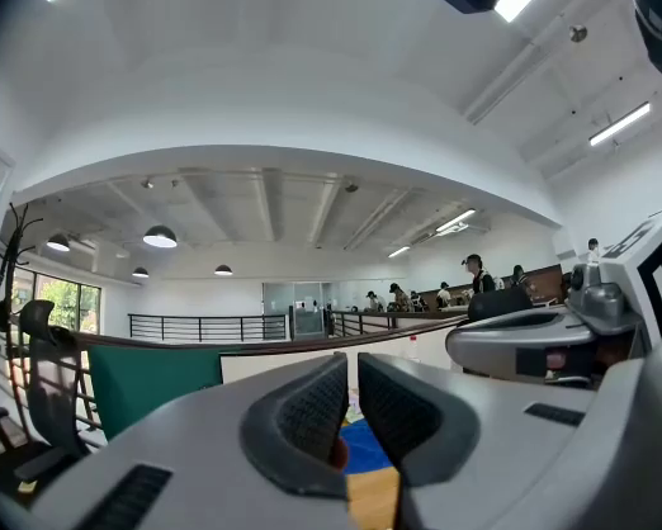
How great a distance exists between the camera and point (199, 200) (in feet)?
10.891

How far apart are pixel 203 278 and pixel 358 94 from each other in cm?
565.2

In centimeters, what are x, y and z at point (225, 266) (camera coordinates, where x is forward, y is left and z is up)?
(467.5, 274.3, -5.3)

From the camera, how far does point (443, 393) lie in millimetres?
56

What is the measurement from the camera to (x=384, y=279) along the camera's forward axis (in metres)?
5.206

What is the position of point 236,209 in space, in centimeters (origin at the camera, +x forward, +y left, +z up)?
(394.9, 209.4, 120.5)

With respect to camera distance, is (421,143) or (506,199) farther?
(506,199)

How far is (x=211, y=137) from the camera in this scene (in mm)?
971

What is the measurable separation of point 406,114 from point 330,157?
3.505 feet

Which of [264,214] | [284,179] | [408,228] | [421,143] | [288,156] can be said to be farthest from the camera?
[408,228]

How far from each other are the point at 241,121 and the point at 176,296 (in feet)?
18.389

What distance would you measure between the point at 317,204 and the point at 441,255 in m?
3.587

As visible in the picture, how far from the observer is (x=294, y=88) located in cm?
123.3

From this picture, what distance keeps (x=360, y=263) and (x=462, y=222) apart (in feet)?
9.466

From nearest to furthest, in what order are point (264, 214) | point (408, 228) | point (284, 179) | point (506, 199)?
point (506, 199) → point (284, 179) → point (264, 214) → point (408, 228)

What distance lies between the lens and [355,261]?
548.6cm

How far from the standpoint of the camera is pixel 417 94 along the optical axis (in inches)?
63.27

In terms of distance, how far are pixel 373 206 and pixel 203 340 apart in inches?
224.96

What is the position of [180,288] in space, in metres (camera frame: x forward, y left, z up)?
(4.790, 4.327, -0.675)

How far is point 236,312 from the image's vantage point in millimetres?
5035

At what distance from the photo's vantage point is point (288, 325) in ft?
17.148

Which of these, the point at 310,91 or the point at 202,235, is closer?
the point at 310,91
